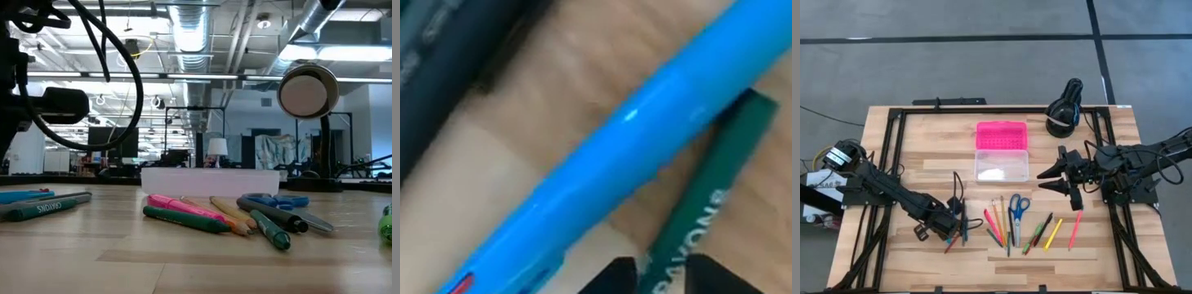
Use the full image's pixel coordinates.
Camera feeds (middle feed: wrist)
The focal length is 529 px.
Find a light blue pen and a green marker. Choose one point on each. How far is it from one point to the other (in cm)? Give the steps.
Light blue pen: pixel (659, 137), depth ≈ 9.7 cm
Green marker: pixel (706, 210), depth ≈ 10.9 cm
Gap across the image ≈ 1.8 cm
Depth gap = 10.9 − 9.7 = 1.2 cm
Straight-line distance = √(gap across the image² + depth gap²) = √(1.8² + 1.2²) = 2.2 cm
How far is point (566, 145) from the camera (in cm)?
11.3
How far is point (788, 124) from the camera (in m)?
0.107
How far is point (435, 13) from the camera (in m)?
0.105
